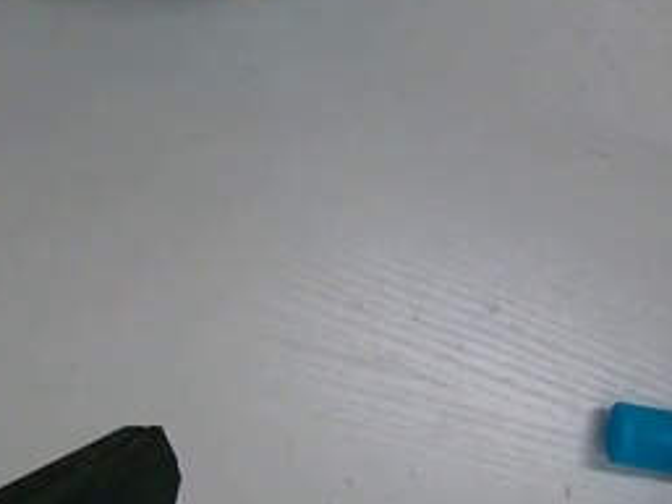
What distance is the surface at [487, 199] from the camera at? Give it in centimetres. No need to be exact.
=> 42 cm
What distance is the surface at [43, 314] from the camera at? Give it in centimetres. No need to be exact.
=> 37 cm
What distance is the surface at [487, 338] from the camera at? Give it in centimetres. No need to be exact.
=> 41 cm
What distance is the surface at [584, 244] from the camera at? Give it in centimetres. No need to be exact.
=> 43 cm
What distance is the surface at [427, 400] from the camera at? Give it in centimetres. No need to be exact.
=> 39 cm
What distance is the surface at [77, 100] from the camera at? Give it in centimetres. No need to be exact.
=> 39 cm
